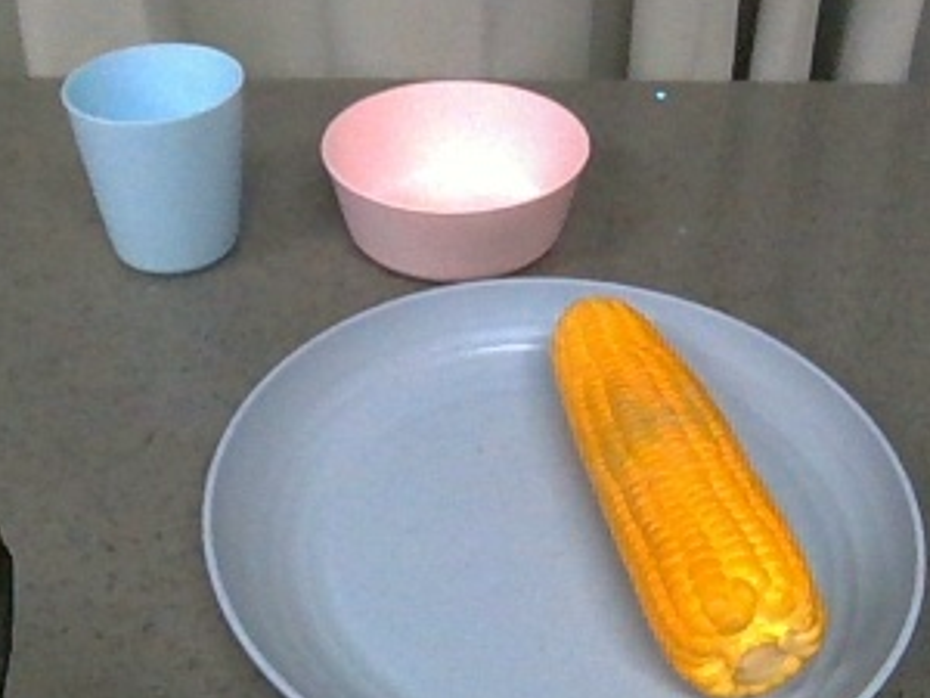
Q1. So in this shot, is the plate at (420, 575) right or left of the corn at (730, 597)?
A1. left

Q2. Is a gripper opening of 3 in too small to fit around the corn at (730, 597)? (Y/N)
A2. N

